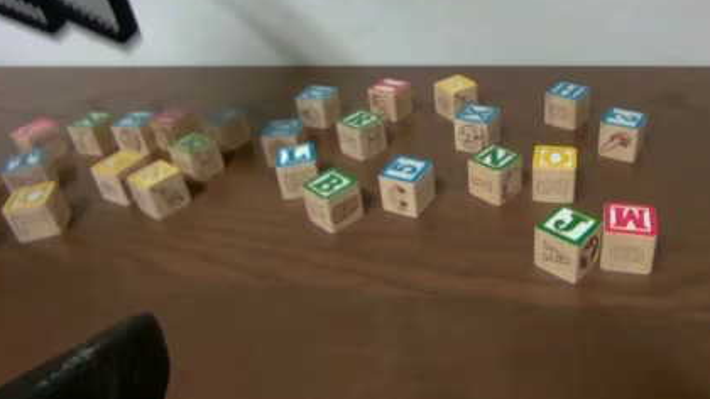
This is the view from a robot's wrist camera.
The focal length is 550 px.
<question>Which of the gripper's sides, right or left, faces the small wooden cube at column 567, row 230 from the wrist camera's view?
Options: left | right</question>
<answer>right</answer>
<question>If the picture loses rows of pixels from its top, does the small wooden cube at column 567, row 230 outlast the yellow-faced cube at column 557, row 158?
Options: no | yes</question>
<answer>yes</answer>
